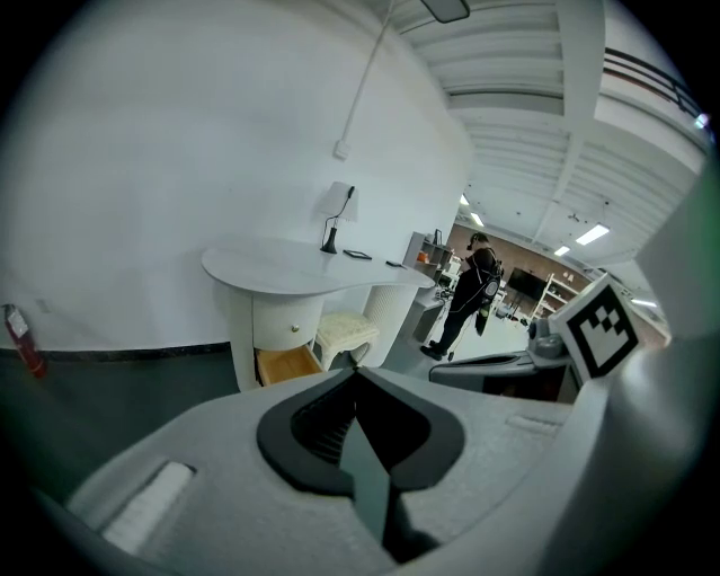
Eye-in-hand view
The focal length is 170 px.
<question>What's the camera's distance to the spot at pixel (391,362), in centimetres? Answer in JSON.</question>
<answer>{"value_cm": 139.9}</answer>
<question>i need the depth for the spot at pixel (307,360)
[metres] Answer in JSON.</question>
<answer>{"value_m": 0.708}</answer>
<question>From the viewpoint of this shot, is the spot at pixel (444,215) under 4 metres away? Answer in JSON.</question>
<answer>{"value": true}</answer>
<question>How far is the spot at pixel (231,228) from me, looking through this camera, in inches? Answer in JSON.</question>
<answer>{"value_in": 26.9}</answer>
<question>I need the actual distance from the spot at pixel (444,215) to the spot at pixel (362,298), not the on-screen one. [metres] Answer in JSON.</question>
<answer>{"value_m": 1.481}</answer>
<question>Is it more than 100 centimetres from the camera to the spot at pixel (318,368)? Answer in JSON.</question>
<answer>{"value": false}</answer>
